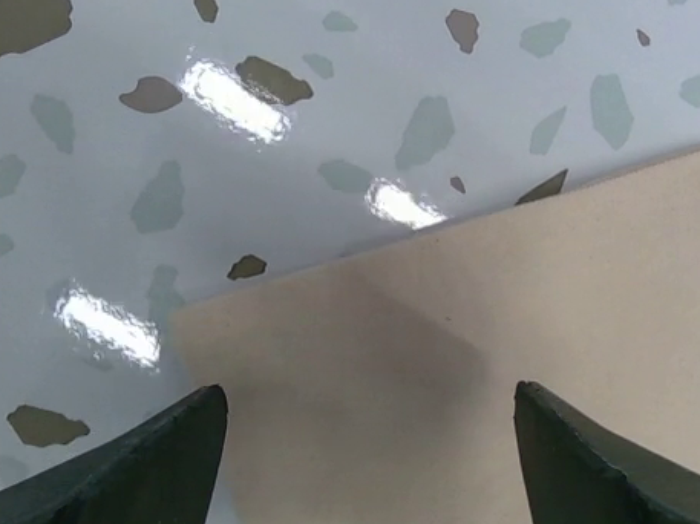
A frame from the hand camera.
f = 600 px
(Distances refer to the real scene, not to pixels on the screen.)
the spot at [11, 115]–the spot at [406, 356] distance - 12 centimetres
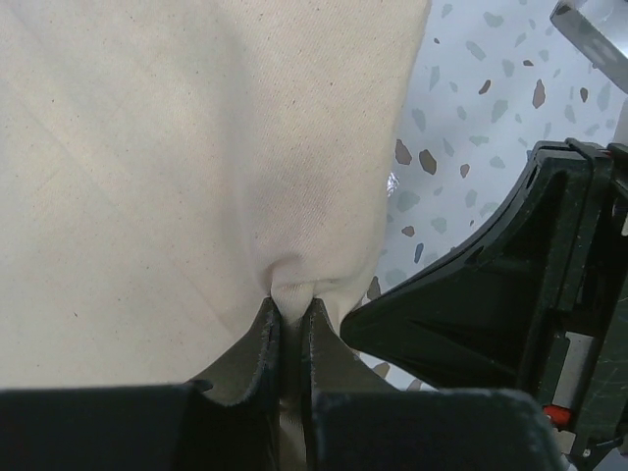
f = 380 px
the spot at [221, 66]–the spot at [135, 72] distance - 5 centimetres
